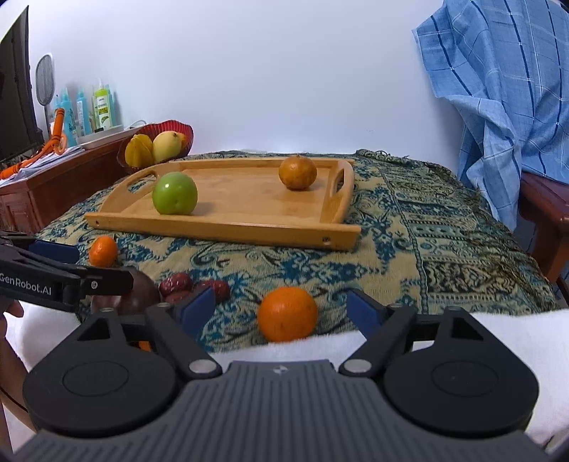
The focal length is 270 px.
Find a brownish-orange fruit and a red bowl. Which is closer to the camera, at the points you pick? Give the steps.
Brownish-orange fruit: at (297, 173), depth ~ 36.0 cm
Red bowl: at (187, 131), depth ~ 67.1 cm
Comparison: 36.0 < 67.1
Closer: brownish-orange fruit
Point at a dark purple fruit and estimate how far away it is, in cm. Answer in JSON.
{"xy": [141, 293], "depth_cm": 18.4}
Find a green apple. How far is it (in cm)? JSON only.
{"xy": [174, 193], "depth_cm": 29.0}
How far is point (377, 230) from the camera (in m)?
0.287
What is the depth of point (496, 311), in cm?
16.8
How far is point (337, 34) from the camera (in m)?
0.587
